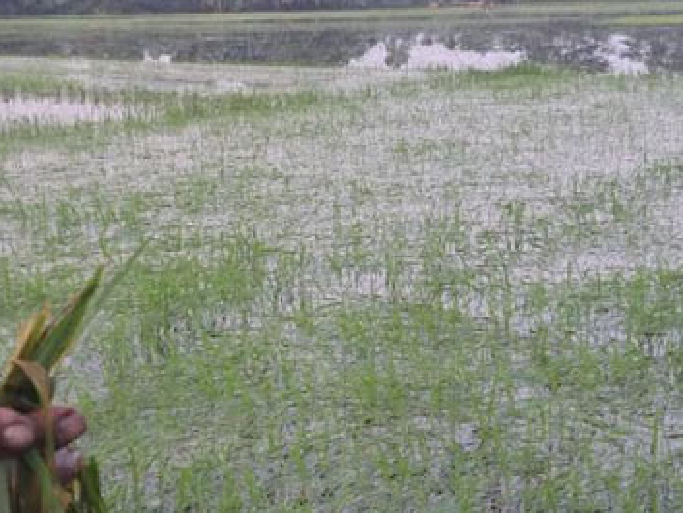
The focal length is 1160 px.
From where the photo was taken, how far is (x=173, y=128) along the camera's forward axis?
45.8 feet

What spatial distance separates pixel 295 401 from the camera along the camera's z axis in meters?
4.62

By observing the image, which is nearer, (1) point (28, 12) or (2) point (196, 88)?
(2) point (196, 88)

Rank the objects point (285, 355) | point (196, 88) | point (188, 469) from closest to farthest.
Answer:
1. point (188, 469)
2. point (285, 355)
3. point (196, 88)

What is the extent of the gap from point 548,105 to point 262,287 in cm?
1053

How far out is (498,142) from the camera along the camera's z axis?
41.2 ft

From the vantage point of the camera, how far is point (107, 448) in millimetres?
4169

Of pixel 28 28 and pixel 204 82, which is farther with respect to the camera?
pixel 28 28

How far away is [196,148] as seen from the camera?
1215 cm

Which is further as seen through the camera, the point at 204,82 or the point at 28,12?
the point at 28,12

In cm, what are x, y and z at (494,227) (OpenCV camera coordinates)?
(104, -20, 806)

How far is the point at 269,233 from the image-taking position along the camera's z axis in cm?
788

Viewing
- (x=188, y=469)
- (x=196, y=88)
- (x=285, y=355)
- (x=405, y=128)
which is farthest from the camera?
(x=196, y=88)

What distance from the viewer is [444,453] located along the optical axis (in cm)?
419

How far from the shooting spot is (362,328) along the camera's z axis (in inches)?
214

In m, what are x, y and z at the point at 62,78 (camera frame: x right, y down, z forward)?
(-5.49, -3.51, 22.87)

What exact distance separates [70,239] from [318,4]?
225 feet

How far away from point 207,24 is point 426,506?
168ft

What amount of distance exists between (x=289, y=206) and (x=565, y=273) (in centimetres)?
273

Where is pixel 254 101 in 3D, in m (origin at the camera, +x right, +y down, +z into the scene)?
(-1.27, -2.24, 16.95)

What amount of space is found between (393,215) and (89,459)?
7.39m

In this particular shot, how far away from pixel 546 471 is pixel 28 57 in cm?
2881

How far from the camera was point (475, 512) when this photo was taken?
379 centimetres
